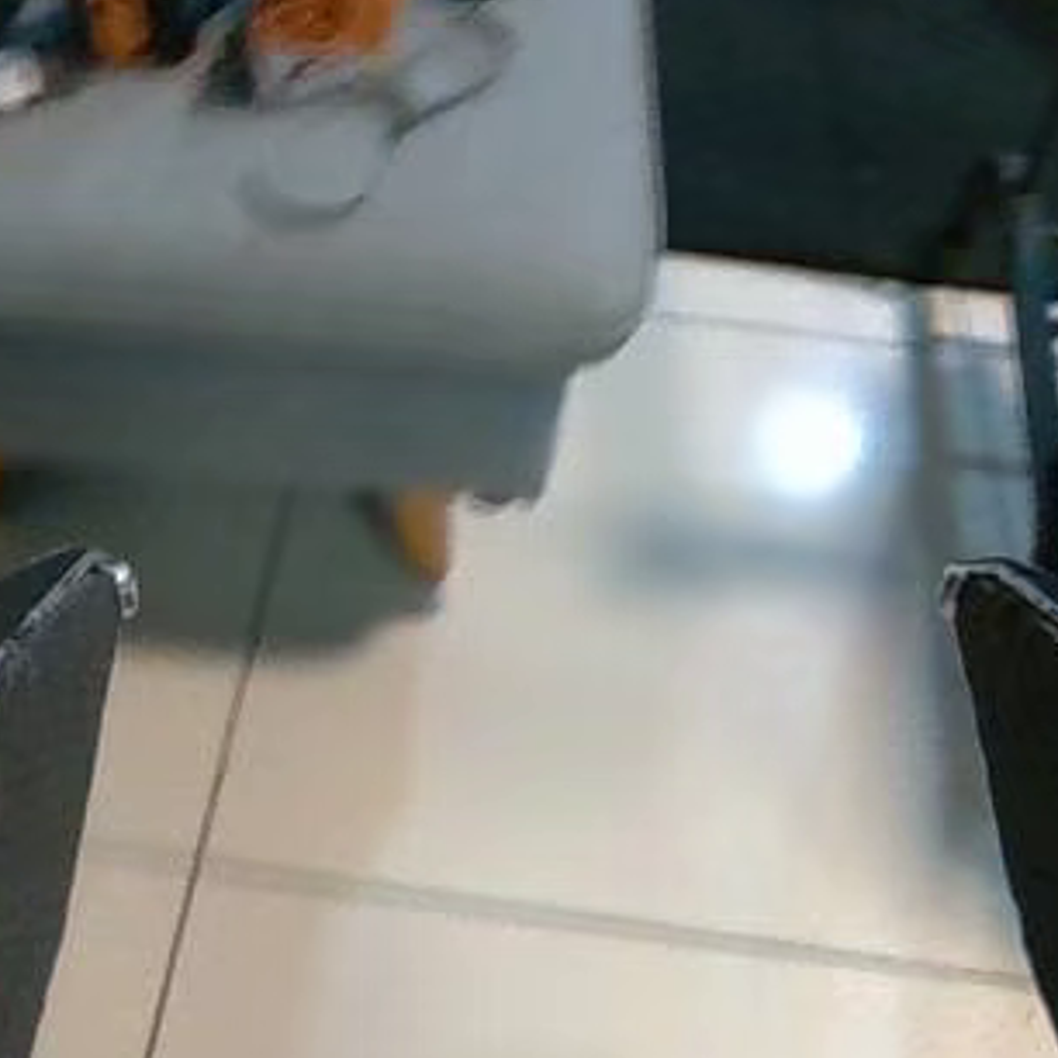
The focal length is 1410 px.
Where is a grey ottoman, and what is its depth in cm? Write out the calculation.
Location: (465, 278)
Opposite edges: (0, 117), (654, 184)
Size in pixels = √((654 − 0)² + (184 − 117)²) = 657 px
Actual size ≈ 36.2 cm
Distance = focal length × actual size ÷ size in pixels = 1410 × 36.2 ÷ 657 = 77.7 cm
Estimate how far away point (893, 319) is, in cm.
128.5
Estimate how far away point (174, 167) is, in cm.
74.8
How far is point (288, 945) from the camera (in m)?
0.818
